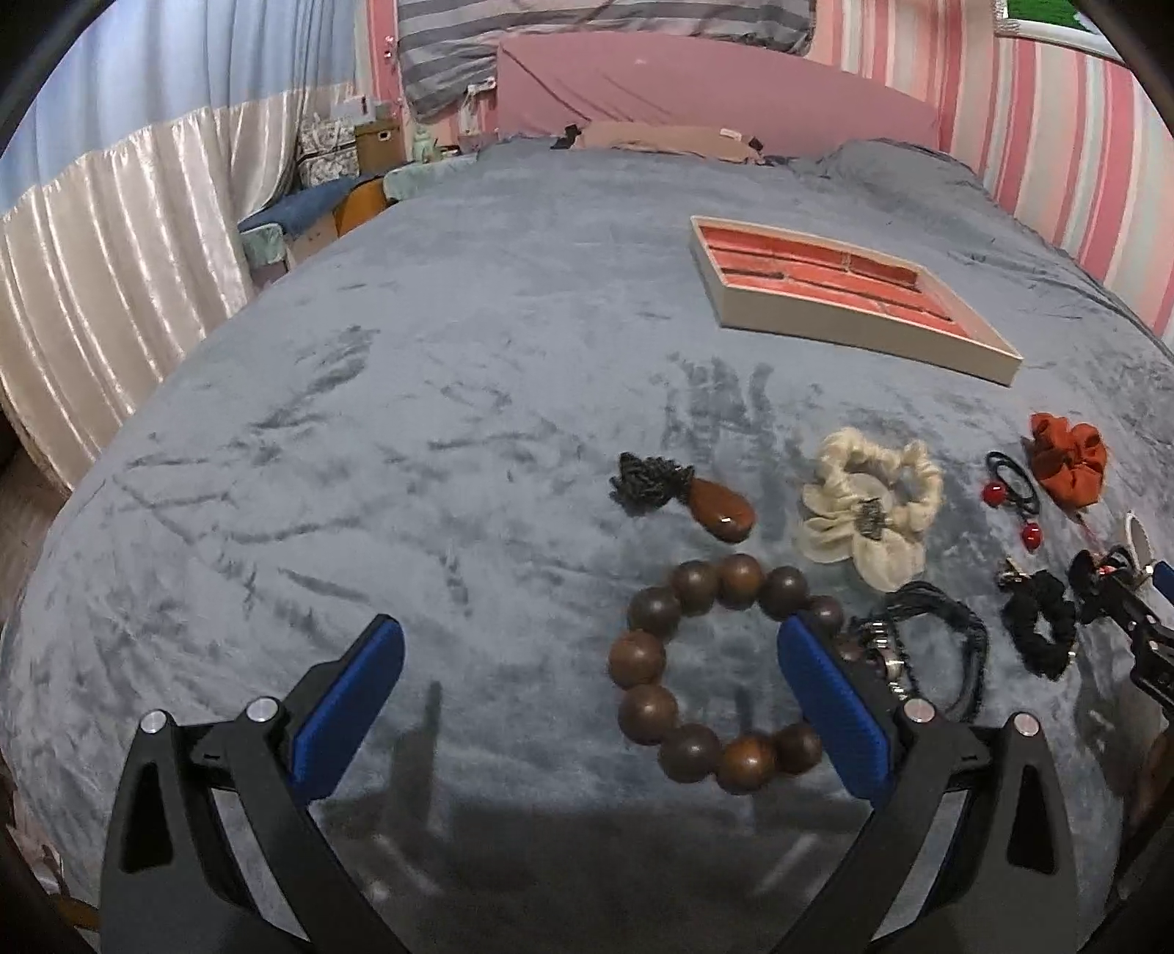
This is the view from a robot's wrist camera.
Please tell me how long the brown pendant @ column 723, row 511 is.
Answer: ~3.3 cm
Roughly how far is the brown pendant @ column 723, row 511 from the pink headboard @ column 780, row 114 in the actual scene?
Answer: ~199.0 cm
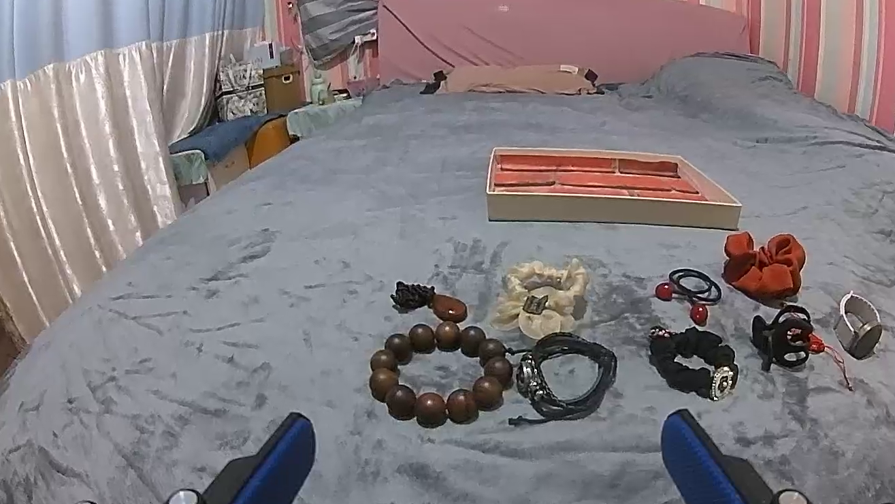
Roughly how far is the rust scrunchie @ column 766, row 274 from the cream scrunchie @ column 524, row 274 in the actual scene?
Answer: ~23.4 cm
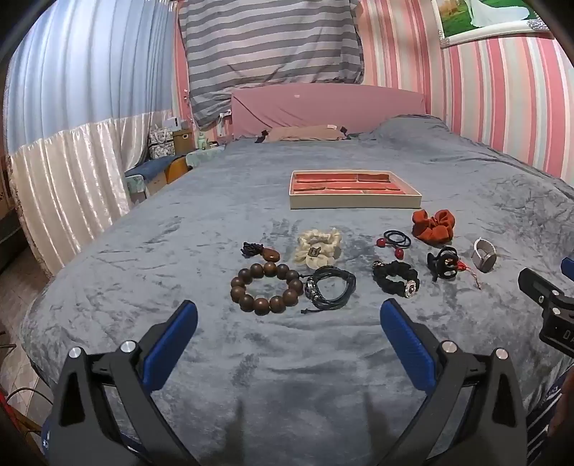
Roughly how far is the grey velvet bedspread @ column 291, row 387 from the pink headboard @ column 357, row 107 in the actual scene?
Answer: ~221.8 cm
